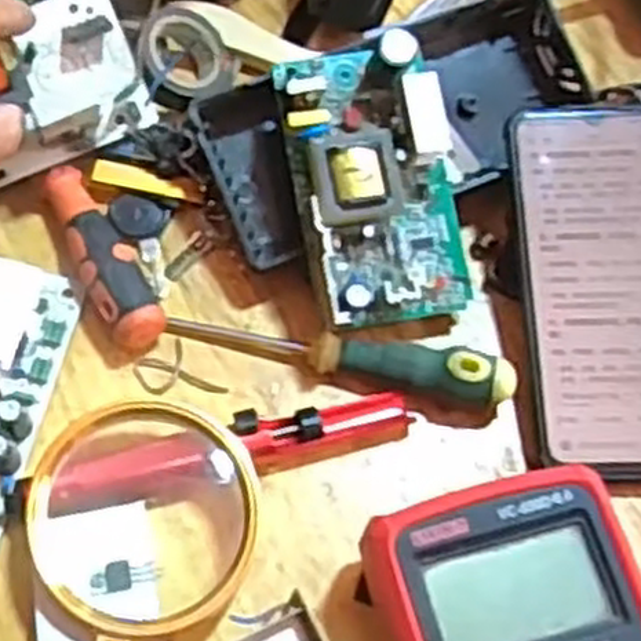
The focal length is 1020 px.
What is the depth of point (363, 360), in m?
0.43
